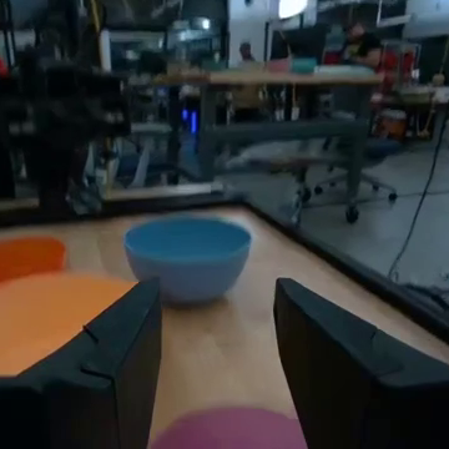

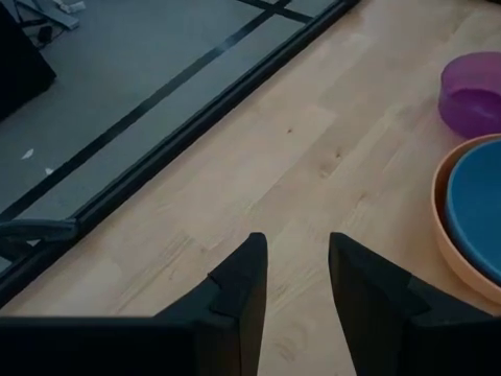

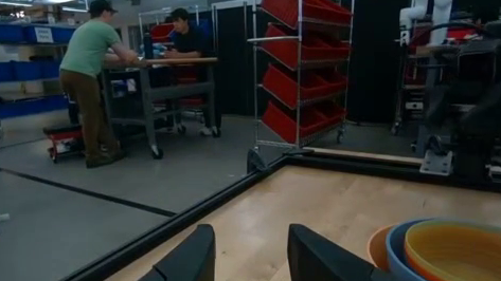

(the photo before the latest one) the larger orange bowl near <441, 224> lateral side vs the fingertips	right
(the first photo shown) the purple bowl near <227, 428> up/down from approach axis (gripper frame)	down: 191 mm
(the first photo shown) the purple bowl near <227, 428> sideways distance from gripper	right: 29 mm
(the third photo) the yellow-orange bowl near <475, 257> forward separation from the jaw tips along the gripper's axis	199 mm
